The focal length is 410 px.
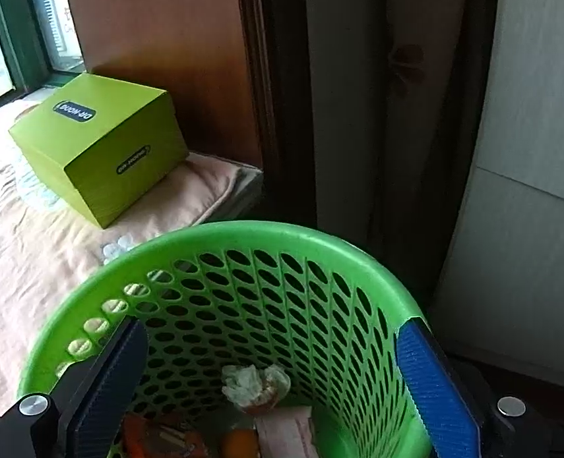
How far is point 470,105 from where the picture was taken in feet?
2.016

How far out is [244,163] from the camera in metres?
0.455

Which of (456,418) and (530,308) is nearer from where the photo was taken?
(456,418)

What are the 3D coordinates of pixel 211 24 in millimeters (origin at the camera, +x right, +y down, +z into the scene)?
(-67, -196, 351)

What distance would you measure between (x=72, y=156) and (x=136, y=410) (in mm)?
248

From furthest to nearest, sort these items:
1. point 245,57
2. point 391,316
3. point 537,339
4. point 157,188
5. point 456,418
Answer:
point 537,339
point 157,188
point 245,57
point 391,316
point 456,418

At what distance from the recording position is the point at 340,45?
48.4cm

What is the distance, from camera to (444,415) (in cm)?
8.3

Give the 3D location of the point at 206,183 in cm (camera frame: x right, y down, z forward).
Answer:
(-7.9, -4.8, 42.2)

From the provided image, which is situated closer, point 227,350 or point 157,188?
point 227,350

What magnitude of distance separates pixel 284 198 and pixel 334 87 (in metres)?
0.162

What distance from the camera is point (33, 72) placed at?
0.795 m

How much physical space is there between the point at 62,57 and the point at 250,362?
850 mm

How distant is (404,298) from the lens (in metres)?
0.242

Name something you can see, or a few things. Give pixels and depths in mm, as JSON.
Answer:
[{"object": "green basket", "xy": [217, 246], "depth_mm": 331}, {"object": "pink packet", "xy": [286, 437], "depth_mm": 367}, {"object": "orange wrapper", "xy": [171, 451], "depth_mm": 305}, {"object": "crumpled tissue", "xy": [256, 381], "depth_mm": 371}]

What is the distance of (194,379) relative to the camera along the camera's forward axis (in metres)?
0.391

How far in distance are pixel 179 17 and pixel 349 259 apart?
29.3 cm

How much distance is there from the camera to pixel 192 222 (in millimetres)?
387
